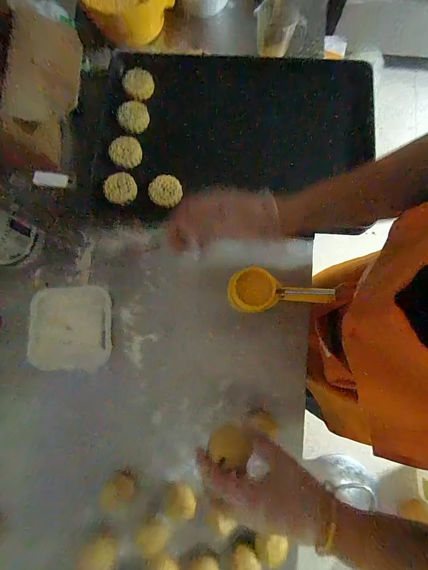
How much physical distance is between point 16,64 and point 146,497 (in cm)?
81.9

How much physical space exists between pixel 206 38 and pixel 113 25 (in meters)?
0.241

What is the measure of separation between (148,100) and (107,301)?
0.466m

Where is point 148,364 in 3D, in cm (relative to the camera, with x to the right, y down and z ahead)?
(-14.2, 17.2, 57.7)

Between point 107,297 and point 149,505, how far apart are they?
41.2 cm

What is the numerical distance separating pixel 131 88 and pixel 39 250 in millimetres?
413

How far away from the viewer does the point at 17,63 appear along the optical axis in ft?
1.539

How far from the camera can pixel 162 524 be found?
496mm

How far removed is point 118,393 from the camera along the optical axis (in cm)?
55.3

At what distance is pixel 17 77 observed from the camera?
483mm

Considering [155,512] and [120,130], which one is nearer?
[155,512]

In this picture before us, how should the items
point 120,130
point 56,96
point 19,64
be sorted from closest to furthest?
point 19,64
point 56,96
point 120,130

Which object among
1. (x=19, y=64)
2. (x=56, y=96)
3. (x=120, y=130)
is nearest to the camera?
(x=19, y=64)

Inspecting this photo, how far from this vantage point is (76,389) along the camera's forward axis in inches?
21.23

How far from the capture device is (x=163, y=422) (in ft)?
1.797

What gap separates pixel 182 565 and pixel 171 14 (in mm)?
1169

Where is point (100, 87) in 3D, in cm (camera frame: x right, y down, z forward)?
(-23.3, -40.5, 54.8)

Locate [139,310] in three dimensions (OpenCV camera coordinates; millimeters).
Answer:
(-169, 58, 606)

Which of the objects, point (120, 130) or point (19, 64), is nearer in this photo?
point (19, 64)

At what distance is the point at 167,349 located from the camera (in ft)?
1.946

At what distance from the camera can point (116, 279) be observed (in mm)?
608

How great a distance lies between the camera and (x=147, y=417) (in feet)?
1.805

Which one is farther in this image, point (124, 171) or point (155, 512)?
point (124, 171)
